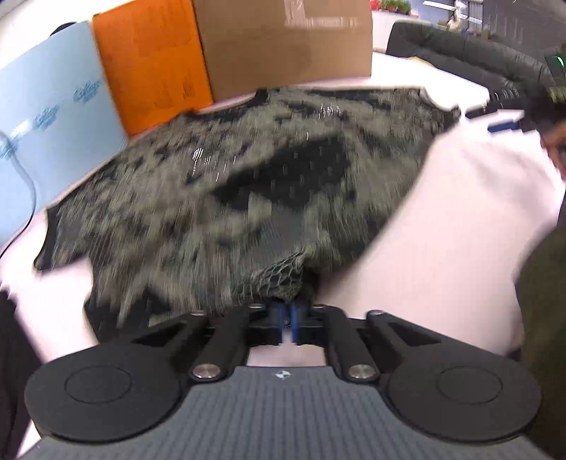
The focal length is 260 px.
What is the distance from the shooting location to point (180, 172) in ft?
1.061

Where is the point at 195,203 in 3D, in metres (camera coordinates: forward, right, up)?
(0.269, -0.093, 0.035)

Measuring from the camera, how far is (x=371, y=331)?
3.34 inches

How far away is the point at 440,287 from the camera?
17.8cm

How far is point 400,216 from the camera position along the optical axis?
0.773ft

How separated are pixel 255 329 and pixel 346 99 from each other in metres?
0.494

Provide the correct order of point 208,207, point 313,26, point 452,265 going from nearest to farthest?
point 452,265
point 208,207
point 313,26

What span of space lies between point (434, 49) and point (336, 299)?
1984 millimetres

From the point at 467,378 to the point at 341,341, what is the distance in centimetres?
4.0

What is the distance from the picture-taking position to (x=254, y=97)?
0.507m

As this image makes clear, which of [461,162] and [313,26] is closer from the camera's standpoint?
[461,162]

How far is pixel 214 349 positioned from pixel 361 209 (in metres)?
0.201

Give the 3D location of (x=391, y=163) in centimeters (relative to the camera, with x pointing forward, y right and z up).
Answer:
(29.1, 12.9, 8.7)

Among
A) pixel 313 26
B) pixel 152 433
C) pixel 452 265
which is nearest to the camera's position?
pixel 152 433

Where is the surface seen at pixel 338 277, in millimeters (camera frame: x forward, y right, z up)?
(197, 42, -31)

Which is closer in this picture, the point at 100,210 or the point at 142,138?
the point at 100,210

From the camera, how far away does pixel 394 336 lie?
7.6 cm

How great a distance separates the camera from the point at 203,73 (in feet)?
1.422

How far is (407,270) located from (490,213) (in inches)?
5.65

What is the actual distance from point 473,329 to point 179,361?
0.193 metres

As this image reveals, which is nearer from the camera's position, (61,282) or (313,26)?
(61,282)

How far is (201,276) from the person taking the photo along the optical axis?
0.648 feet

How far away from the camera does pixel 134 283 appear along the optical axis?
8.00 inches
